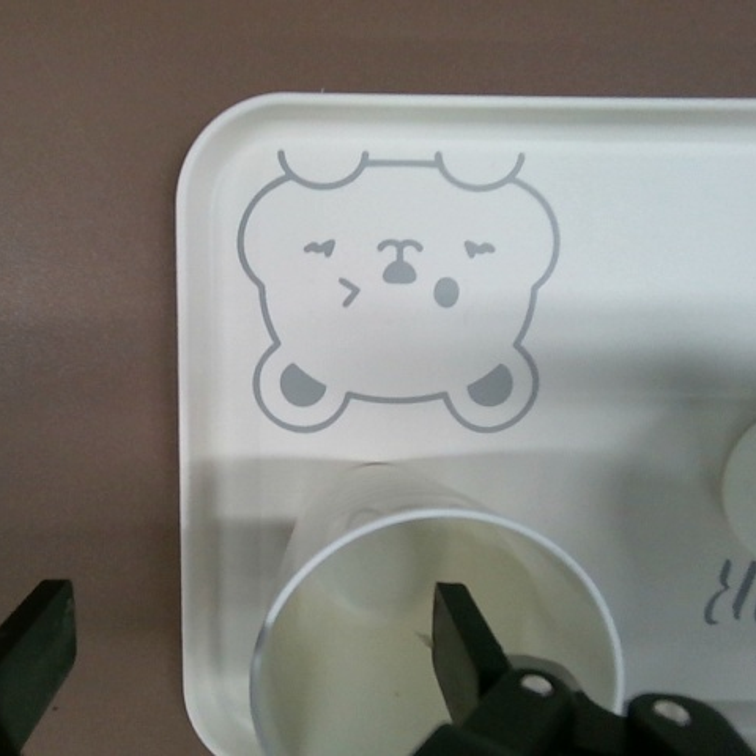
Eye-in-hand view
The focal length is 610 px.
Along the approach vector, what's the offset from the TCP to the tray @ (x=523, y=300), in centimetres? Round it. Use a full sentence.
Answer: The axial distance from the jaws to the tray @ (x=523, y=300) is 4 cm.
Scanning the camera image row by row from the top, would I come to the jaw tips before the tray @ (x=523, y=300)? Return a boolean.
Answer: False.
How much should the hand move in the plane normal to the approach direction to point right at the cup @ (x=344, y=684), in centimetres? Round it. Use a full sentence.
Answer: To center the cup @ (x=344, y=684) on the tool axis, the gripper moves 3 cm right and 3 cm down.
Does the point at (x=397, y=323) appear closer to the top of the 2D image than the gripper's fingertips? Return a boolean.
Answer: True.
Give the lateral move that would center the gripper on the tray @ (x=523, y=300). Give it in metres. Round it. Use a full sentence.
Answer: Lining my fingers up with the tray @ (x=523, y=300) takes a sideways move of 0.09 m right.
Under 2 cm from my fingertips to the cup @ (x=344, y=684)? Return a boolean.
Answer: false
